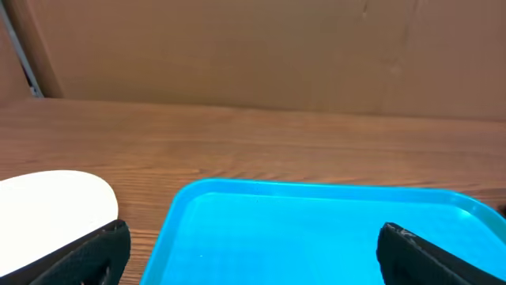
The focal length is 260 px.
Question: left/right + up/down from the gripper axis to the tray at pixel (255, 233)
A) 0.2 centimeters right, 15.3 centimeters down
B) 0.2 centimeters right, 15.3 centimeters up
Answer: A)

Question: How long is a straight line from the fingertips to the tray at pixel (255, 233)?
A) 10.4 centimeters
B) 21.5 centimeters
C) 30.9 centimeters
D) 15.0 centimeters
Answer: B)

